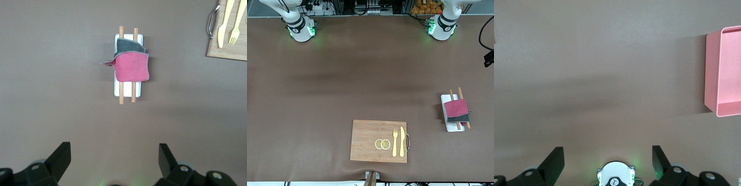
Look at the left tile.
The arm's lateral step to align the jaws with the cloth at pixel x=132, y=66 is 3.3 centimeters to the right.
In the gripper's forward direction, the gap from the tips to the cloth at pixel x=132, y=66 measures 32.5 centimeters.
